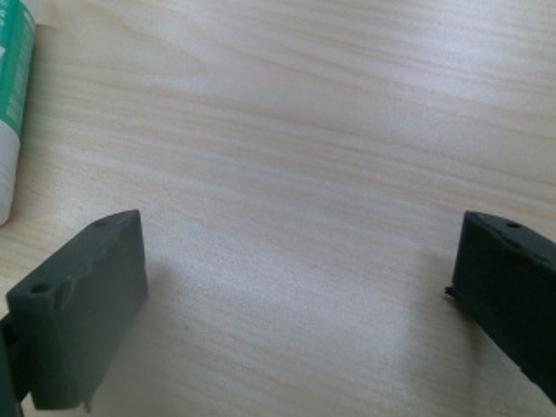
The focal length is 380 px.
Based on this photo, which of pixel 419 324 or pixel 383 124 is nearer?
pixel 419 324

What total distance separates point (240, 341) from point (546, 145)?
4.99 inches

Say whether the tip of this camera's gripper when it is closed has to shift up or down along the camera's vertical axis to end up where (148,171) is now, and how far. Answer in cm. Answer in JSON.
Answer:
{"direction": "up", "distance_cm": 1.9}

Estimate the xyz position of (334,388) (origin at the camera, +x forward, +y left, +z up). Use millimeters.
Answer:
(98, -15, -47)

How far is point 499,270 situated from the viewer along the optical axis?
8.0 cm

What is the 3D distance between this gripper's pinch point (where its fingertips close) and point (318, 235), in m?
0.009

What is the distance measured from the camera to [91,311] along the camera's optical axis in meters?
0.067

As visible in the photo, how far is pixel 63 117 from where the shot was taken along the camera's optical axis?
135 millimetres

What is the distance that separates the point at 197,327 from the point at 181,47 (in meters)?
0.110

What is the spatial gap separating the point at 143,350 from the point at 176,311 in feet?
0.042

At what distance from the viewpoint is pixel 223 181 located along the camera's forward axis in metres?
0.125

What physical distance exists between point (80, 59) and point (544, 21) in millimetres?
197

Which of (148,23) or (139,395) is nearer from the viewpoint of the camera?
(139,395)

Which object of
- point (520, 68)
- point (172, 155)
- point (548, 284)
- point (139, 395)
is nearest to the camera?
point (548, 284)

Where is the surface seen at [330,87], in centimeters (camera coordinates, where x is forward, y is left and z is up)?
(14.6, -2.0, 4.6)

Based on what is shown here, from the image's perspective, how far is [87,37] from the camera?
0.153m

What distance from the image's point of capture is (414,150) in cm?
13.4

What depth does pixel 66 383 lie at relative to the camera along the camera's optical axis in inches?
2.44

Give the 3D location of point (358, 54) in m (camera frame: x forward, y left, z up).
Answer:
(0.154, -0.033, 0.063)

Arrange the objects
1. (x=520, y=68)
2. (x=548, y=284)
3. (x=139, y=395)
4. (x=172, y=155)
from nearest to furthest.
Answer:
(x=548, y=284), (x=139, y=395), (x=172, y=155), (x=520, y=68)

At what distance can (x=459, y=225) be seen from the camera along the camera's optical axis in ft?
0.401

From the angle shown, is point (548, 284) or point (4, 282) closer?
point (548, 284)

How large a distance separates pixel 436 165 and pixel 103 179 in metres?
0.113

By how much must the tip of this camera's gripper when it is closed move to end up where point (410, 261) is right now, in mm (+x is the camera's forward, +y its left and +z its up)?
(3, -35, -10)

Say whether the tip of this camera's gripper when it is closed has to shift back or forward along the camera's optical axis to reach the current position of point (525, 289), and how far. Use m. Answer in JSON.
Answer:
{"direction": "back", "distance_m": 0.039}

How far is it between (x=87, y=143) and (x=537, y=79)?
0.570ft

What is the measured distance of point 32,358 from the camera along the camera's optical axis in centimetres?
6.0
